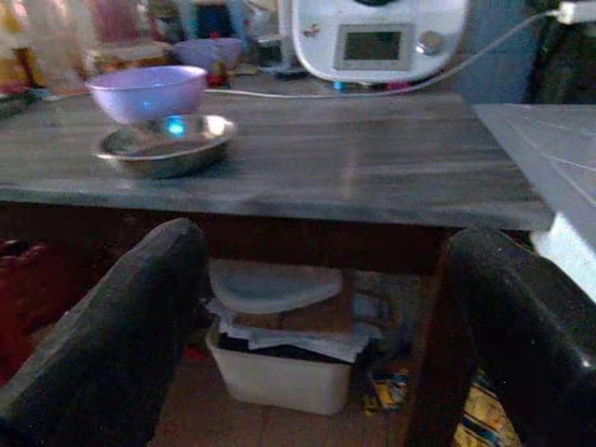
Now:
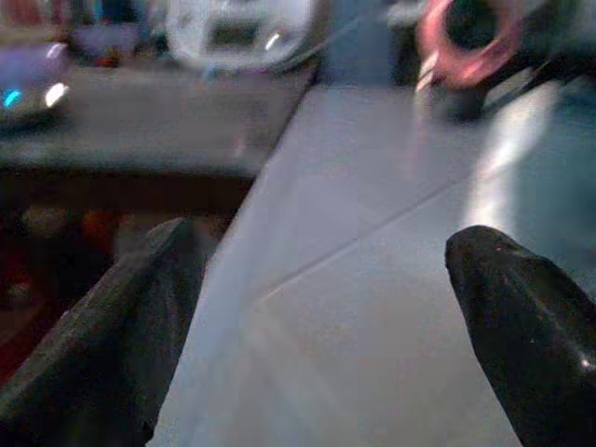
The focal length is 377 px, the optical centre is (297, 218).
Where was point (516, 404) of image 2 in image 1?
on the gripper
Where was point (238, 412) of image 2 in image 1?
out of view
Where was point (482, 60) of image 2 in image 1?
out of view
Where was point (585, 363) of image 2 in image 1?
on the gripper
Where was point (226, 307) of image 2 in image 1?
out of view
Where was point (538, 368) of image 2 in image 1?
on the gripper
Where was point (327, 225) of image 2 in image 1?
out of view
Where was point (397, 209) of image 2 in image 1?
out of view
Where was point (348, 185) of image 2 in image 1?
out of view
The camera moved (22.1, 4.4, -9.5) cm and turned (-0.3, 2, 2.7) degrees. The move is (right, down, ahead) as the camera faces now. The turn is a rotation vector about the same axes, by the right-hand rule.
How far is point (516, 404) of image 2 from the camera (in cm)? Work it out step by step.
In image 1: it moves with the camera, so can't triangulate
Depth by eye: about 7.2 cm
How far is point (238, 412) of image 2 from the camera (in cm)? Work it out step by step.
In image 1: out of view, so can't triangulate
Depth by eye: about 13.3 cm
